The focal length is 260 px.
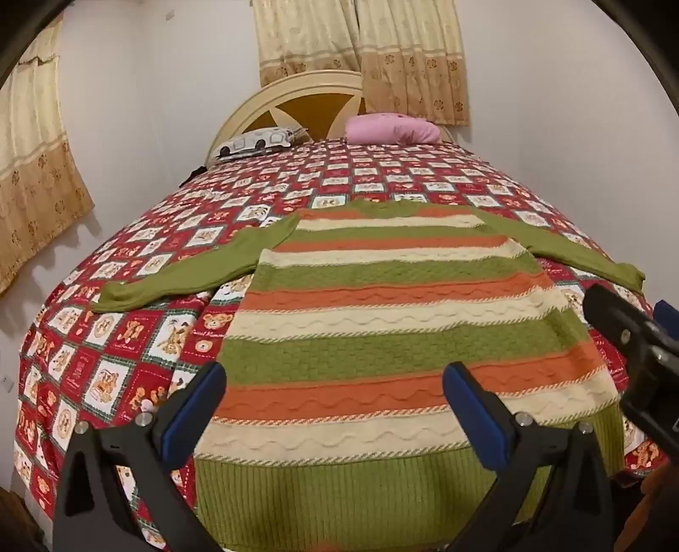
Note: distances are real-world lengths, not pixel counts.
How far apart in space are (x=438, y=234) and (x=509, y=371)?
262mm

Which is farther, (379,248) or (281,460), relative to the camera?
(379,248)

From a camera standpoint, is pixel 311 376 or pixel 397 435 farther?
pixel 311 376

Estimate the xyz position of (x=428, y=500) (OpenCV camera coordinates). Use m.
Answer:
(0.067, 0.146, 0.127)

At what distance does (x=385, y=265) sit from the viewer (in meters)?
0.328

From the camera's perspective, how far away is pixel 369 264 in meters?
0.334

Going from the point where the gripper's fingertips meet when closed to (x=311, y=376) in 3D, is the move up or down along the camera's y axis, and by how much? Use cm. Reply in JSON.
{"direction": "down", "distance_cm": 4.0}

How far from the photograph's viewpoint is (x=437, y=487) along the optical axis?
0.437ft

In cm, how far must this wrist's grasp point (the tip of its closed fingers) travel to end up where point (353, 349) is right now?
10.7

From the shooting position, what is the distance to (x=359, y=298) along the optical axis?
28.4cm

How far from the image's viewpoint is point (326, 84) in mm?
1384

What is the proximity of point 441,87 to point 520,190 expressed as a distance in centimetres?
130.9

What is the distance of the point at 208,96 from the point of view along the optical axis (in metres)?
1.452

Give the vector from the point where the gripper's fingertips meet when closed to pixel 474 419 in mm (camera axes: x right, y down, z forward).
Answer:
(52, 12, -55)

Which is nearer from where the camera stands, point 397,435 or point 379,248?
point 397,435

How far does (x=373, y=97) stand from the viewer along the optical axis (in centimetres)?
140.7

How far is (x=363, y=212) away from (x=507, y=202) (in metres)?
0.385

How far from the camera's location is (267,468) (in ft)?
0.526

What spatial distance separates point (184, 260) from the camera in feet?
1.424

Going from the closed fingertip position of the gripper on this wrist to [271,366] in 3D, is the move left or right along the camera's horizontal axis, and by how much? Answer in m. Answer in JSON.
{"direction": "left", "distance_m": 0.055}

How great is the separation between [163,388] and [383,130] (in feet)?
4.657

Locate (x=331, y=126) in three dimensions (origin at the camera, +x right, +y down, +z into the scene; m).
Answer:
(0.001, -1.159, 1.585)

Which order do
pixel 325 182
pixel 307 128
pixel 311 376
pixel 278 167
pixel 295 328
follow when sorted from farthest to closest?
1. pixel 307 128
2. pixel 278 167
3. pixel 325 182
4. pixel 295 328
5. pixel 311 376

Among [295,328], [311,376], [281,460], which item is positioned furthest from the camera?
[295,328]

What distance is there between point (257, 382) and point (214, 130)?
2.142 m

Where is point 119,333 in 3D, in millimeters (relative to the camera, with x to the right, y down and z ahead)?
(-324, 66, 296)

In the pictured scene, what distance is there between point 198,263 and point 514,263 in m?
0.500
